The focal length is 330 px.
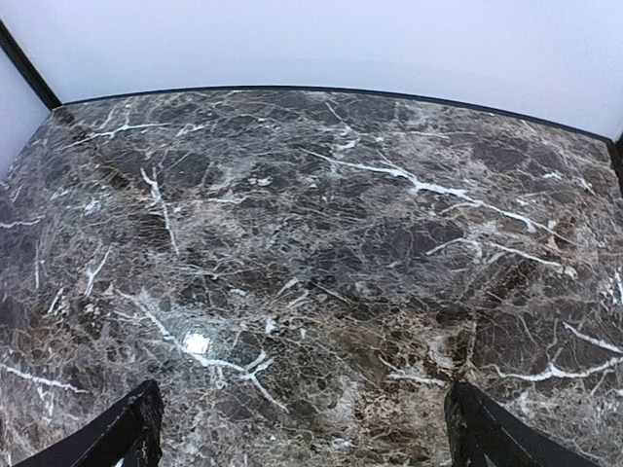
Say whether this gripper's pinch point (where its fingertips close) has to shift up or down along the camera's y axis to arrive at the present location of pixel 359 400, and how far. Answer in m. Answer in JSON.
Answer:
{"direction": "down", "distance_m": 0.084}

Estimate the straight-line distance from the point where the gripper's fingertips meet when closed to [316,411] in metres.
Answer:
0.181

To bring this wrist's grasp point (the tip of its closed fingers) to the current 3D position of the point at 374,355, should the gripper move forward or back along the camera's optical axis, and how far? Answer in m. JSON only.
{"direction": "forward", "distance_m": 0.170}

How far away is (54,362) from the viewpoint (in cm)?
30.2

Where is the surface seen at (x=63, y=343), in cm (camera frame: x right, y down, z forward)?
(-28.4, 13.0, 31.2)

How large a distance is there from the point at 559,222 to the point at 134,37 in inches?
26.52

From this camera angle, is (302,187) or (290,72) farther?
(290,72)

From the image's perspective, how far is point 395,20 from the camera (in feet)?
1.134

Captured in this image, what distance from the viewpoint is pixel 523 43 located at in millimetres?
304

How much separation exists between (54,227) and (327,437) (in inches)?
18.34

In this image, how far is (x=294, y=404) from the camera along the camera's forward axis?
0.831 ft

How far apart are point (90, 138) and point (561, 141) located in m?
0.747

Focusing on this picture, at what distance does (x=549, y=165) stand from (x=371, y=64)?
272 mm

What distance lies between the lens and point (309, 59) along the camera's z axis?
0.436m

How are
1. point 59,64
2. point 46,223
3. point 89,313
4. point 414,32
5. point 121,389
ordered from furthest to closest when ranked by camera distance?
point 59,64
point 46,223
point 414,32
point 89,313
point 121,389

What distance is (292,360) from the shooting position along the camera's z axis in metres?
0.273

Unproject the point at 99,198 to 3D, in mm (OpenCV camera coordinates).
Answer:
(-290, -51, 416)

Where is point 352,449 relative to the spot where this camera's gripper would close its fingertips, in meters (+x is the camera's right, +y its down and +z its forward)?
(0.040, 0.120, 0.134)

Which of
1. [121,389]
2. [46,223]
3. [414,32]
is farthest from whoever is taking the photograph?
[46,223]

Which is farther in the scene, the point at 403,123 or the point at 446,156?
the point at 403,123

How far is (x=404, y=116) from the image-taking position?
39.3 centimetres

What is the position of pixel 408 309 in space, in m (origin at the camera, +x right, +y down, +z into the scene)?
(0.093, 0.066, 0.277)

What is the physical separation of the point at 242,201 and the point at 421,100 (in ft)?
0.888

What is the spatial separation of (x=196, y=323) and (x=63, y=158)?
0.449 metres

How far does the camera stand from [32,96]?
594mm

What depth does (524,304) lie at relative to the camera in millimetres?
258

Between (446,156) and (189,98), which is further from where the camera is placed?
(189,98)
